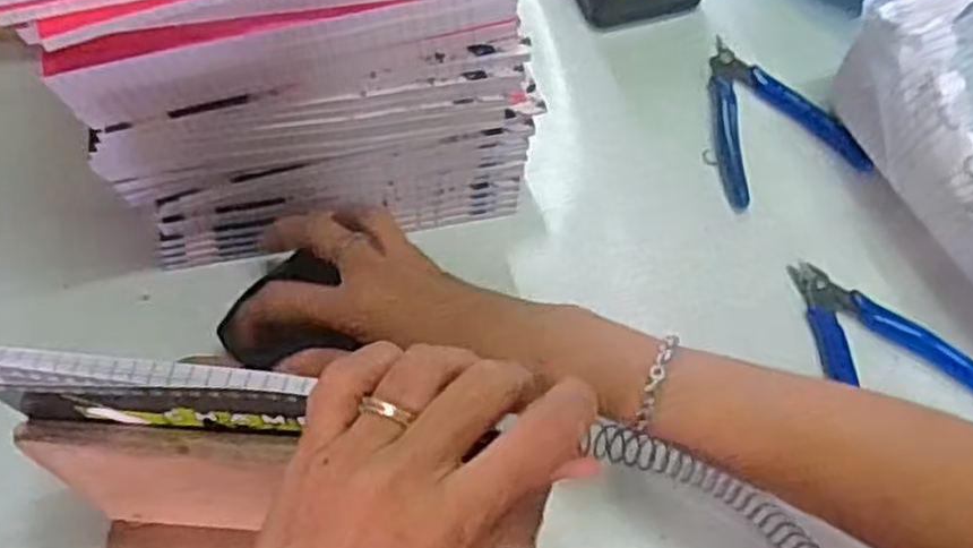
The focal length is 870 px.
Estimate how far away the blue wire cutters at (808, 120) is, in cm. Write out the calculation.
Endpoints: (717, 42), (872, 167)
True size ~ 12.3 cm
Size in the image = sqrt((872 - 717)**2 + (167 - 42)**2) = 199 px
Distance = focal length * true size / size in the image = 870 * 12.3 / 199 = 53.8 cm
